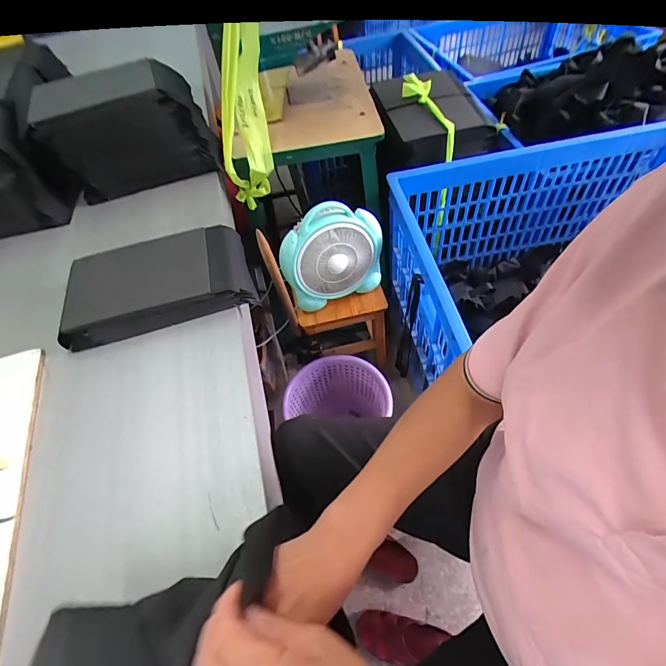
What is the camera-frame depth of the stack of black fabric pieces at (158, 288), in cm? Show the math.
Opposite edges: (61, 314), (246, 263)
Real size across the view ~ 30.7 cm
Size in the image = sqrt((246 - 61)**2 + (314 - 263)**2) = 192 px
Focal length ~ 390 px
Distance = focal length * real size / size in the image = 390 * 30.7 / 192 = 62.4 cm
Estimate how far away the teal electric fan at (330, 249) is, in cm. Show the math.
Opposite edges: (321, 202), (321, 309)
Real size across the view ~ 24.8 cm
Size in the image = 309 - 202 = 107 px
Distance = focal length * real size / size in the image = 390 * 24.8 / 107 = 90.4 cm
